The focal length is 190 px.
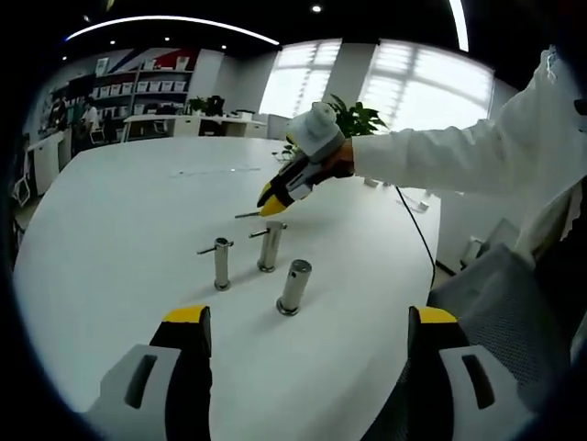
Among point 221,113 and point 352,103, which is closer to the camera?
point 352,103

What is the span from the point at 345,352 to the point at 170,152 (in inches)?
29.94

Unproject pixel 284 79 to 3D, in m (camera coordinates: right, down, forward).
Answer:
(-0.440, -2.979, 3.181)

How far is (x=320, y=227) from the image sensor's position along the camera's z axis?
38.1 cm

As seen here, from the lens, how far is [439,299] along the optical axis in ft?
0.84

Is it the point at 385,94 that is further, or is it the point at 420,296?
the point at 385,94

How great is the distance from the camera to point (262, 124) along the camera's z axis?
9.908 feet

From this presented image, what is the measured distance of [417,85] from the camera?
1.73m

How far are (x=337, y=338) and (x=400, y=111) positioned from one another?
106.03 inches

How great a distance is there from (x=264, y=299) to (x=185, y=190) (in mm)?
302

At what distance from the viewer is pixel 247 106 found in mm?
4020

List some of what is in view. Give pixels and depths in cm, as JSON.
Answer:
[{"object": "pins", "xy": [293, 288], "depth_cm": 17.8}]

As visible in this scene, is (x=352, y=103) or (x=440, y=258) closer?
(x=440, y=258)

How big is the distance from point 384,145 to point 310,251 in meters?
0.21

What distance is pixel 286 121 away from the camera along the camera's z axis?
5.334ft

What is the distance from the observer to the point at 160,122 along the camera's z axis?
2.77 meters

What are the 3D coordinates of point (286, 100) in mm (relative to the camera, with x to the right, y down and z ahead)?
(-383, -2423, 3254)

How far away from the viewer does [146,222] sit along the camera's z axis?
0.761 ft
